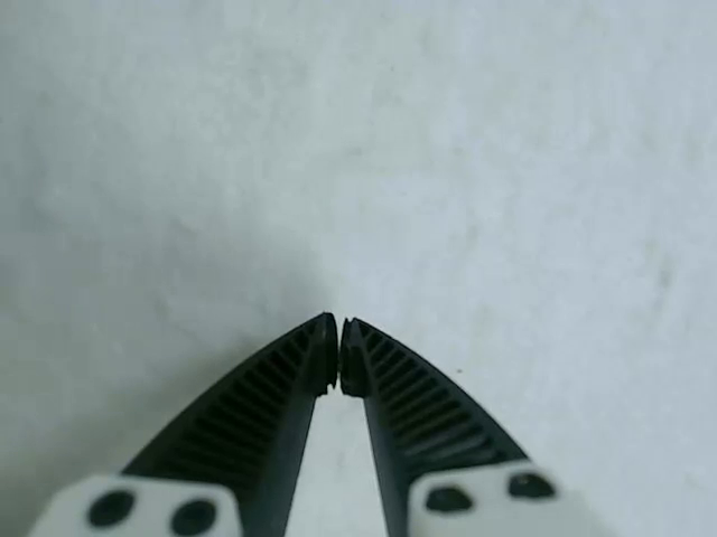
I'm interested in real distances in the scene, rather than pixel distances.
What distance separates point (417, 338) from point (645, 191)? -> roughly 110 millimetres
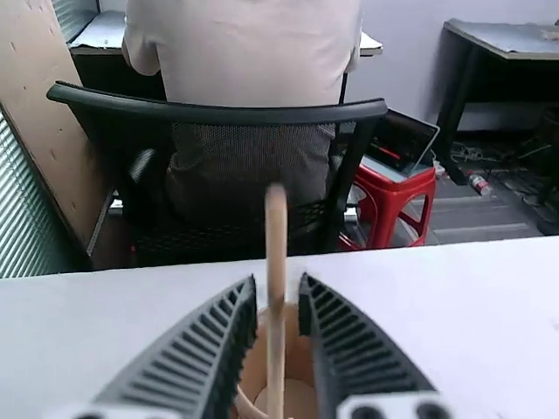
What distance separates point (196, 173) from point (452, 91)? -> roughly 1864 millimetres
